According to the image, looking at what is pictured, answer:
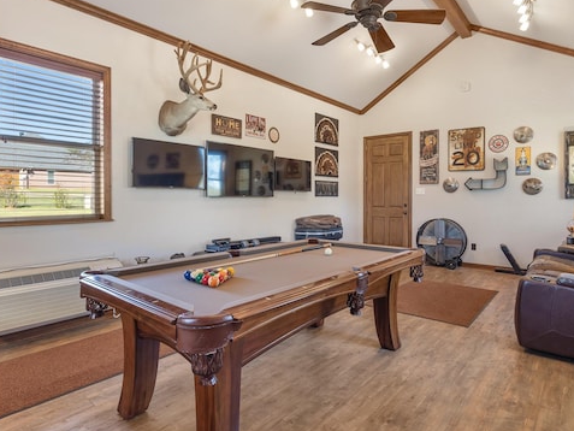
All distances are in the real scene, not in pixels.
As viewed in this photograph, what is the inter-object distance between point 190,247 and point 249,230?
97cm

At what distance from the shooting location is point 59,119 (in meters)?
3.22

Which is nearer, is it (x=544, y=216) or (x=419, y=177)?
(x=544, y=216)

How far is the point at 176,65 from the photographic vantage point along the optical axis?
397 cm

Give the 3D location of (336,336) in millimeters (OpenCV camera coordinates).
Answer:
(431, 1047, 3123)

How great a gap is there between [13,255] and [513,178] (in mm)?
6498

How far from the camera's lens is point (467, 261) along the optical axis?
6.11m

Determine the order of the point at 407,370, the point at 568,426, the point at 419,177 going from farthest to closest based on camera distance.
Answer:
the point at 419,177
the point at 407,370
the point at 568,426

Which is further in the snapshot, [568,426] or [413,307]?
[413,307]

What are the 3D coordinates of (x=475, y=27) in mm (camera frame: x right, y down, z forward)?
(3087, -3084, 5605)

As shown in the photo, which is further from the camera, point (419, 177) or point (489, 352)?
point (419, 177)

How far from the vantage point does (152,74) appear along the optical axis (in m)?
3.80

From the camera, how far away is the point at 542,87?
528cm

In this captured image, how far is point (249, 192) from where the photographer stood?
16.0 feet

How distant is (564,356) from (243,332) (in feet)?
8.73

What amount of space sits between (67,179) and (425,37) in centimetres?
557

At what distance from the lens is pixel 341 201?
683 centimetres

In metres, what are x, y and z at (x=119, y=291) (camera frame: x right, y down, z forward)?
(-0.74, 0.34, 1.60)

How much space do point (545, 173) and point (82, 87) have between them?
20.5ft

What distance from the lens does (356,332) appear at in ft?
10.5

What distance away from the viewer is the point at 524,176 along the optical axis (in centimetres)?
550

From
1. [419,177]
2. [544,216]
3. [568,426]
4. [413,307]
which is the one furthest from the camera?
[419,177]

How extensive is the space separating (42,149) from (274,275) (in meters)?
2.56
